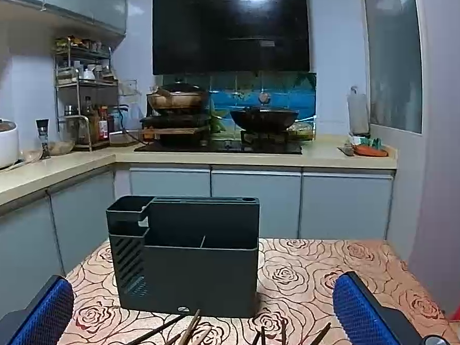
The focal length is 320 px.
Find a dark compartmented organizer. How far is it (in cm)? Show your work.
Pixel: (184, 255)
Opposite edges: (111, 255), (257, 257)
Size in pixels = sqrt((257 - 111)**2 + (257 - 255)**2) = 146 px
True size ~ 20.5 cm
Distance from the camera = focal length * true size / size in pixels = 320 * 20.5 / 146 = 44.9 cm
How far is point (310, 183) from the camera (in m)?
1.21
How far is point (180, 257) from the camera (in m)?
0.43
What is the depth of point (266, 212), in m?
1.28
